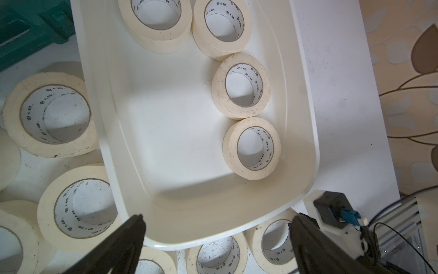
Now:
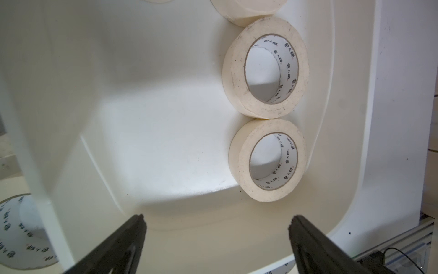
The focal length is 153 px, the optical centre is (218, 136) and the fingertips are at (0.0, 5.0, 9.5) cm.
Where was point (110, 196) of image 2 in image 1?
[139, 181]
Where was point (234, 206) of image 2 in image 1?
[231, 189]
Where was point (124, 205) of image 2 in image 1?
[148, 190]
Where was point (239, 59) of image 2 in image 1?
[221, 80]
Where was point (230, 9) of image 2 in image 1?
[212, 52]
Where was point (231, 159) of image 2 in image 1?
[224, 150]
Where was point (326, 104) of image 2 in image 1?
[289, 105]
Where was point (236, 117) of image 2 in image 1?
[224, 121]
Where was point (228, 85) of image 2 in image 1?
[215, 98]
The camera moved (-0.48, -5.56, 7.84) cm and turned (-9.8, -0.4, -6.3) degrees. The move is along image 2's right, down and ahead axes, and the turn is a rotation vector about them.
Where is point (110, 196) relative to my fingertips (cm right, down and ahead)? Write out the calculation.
In image 1: (139, 181)
Lens distortion: small
Corrected for the turn = (139, 181) rotated by (9.8, 0.4, 6.3) degrees = (140, 145)
Shift in y = 145 - 196 = -51 px
Pixels from centre = 145 - 136 = 9 px
Depth = (focal length * move down - pixels from centre * move ahead) / shift = (153 * (-5.56) - 9 * 7.84) / (-51) = (-850.68 - 70.56) / (-51) = -921.24 / (-51) = 18.1 cm
Right of the camera: about -12.7 cm
Down from the camera: about 6.7 cm
Offset = (right, down, depth) - fingertips = (-12.7, 6.7, 18.1) - (0.0, 5.0, 9.5) = (-12.7, 1.7, 8.6) cm
Between the fingers? no
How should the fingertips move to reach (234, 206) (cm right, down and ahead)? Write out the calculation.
In image 1: (231, 189)
Lens distortion: small
Corrected for the turn = (231, 189) rotated by (9.8, 0.4, 6.3) degrees = (227, 162)
Shift in y = 162 - 206 = -44 px
Pixels from centre = 162 - 136 = 26 px
Depth = (focal length * move down - pixels from centre * move ahead) / shift = (153 * (-5.56) - 26 * 7.84) / (-44) = (-850.68 - 203.84) / (-44) = -1054.52 / (-44) = 24.0 cm
Right of the camera: about 2.6 cm
Down from the camera: about 10.3 cm
Offset = (right, down, depth) - fingertips = (2.6, 10.3, 24.0) - (0.0, 5.0, 9.5) = (2.6, 5.3, 14.5) cm
Between the fingers? no
